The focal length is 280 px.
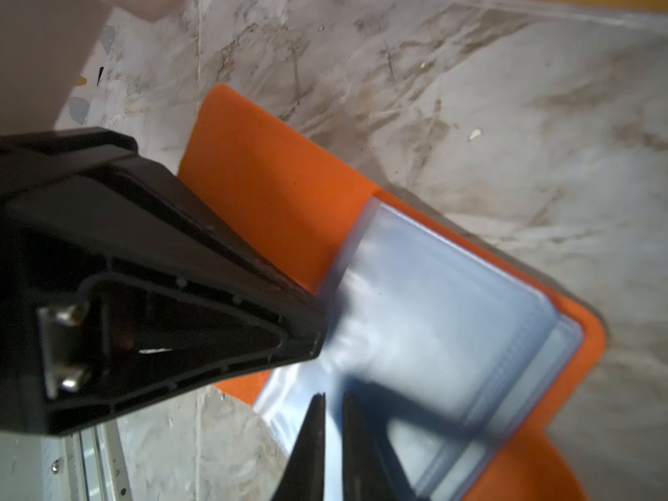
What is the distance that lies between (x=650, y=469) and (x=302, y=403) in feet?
0.31

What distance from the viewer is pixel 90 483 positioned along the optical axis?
21.7 centimetres

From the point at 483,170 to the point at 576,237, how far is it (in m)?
0.03

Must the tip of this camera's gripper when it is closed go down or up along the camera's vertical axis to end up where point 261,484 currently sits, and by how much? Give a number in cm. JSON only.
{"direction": "down", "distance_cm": 4.5}

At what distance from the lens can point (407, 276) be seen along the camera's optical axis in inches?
3.61

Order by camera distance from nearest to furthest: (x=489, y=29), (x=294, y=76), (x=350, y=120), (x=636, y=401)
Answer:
(x=636, y=401)
(x=489, y=29)
(x=350, y=120)
(x=294, y=76)

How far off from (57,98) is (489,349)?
0.458 feet

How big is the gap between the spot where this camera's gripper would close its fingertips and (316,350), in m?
0.02

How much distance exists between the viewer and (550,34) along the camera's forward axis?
0.09 meters

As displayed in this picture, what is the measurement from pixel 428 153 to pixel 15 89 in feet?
0.38

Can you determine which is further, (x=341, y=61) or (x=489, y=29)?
(x=341, y=61)

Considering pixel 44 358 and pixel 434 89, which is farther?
pixel 434 89

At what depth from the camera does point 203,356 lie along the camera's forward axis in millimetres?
90

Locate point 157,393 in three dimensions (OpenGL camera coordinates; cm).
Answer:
(-5.3, -4.0, -8.5)

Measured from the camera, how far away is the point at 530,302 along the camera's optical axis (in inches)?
2.90

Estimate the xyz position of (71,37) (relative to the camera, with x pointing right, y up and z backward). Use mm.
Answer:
(-66, 50, -70)

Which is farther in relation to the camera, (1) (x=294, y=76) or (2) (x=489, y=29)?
(1) (x=294, y=76)

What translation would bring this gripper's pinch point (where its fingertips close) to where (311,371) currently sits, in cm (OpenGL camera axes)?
(-0.8, 0.7, -1.2)

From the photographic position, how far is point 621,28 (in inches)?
2.98

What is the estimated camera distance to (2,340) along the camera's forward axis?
2.43 inches

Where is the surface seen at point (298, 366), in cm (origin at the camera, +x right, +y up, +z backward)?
(-1.4, -4.2, -11.0)

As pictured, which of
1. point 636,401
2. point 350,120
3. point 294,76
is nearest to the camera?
point 636,401

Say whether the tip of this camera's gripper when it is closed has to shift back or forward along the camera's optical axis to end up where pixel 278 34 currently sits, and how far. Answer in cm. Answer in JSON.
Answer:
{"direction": "forward", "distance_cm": 7.1}

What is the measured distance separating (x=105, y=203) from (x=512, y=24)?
5.16 inches

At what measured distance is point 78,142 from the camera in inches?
3.69

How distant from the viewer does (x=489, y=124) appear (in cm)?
9.1

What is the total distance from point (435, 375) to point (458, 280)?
0.03 m
